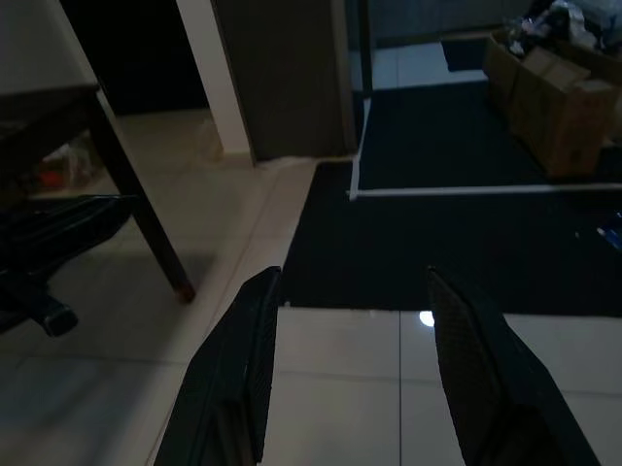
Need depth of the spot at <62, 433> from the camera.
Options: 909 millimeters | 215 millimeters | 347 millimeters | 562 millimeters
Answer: 909 millimeters
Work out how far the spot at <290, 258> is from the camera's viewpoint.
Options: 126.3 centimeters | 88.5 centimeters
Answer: 126.3 centimeters
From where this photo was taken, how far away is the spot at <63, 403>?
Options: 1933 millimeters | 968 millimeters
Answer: 968 millimeters
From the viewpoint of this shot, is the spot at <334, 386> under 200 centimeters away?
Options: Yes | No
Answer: Yes
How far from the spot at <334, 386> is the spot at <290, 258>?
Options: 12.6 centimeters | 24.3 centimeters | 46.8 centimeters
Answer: 46.8 centimeters
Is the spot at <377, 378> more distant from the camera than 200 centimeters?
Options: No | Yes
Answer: No
